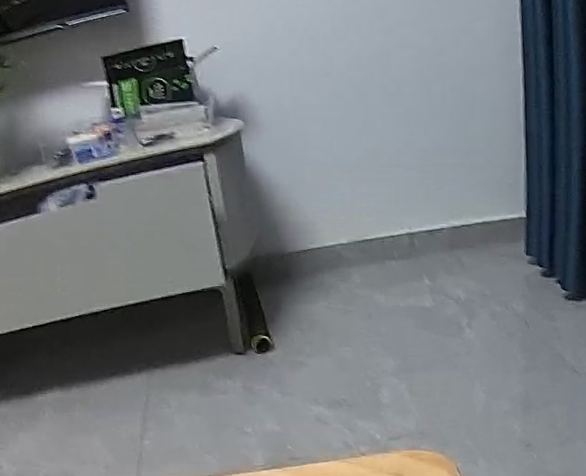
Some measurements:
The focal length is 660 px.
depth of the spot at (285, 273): 1.73 m
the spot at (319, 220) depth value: 1.71 m
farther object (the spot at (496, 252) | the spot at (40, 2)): the spot at (496, 252)
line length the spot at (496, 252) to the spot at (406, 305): 0.38 m
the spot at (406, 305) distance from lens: 1.49 m
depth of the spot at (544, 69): 1.40 m
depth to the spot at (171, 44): 1.43 m
